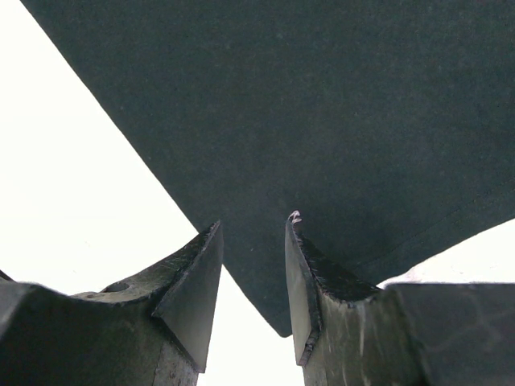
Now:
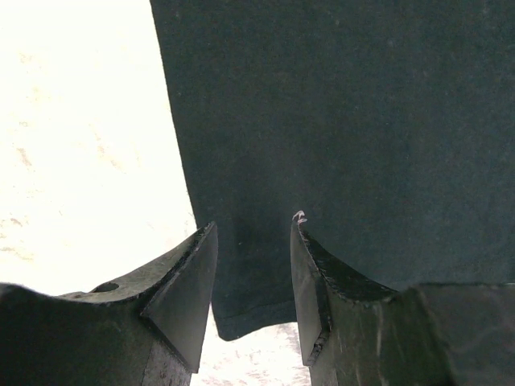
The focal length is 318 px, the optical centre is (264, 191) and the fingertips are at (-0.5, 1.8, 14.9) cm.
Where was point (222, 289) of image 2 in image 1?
[257, 292]
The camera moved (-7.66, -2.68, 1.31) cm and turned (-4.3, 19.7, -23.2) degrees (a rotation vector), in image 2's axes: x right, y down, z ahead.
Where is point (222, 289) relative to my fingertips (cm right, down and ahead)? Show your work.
Same point in image 1: (257, 292)
Lens distortion: small
Without the rotation = (257, 292) rotated by (4.3, -19.7, 23.2) degrees = (108, 240)
Parallax in x = 108 − 222 = -114 px
Pixels from centre = 108 − 264 = -156 px
Depth = (focal length × move right − pixels from centre × move ahead) ÷ parallax = (318 × (-7.66) − (-156) × 1.31) ÷ (-114) = (-2435.88 − (-204.36)) ÷ (-114) = -2231.52 ÷ (-114) = 19.6 cm
Right of the camera = (x − centre x) × depth ÷ focal length = (222 − 264) × 19.6 ÷ 318 = -2.6 cm
Down from the camera = (y − centre y) × depth ÷ focal length = (289 − 191) × 19.6 ÷ 318 = 6.0 cm
Offset = (right, down, depth) − fingertips = (-2.6, 6.0, 19.6) − (-0.5, 1.8, 14.9) = (-2.1, 4.2, 4.7) cm
Would closing now pinch that exact spot? no
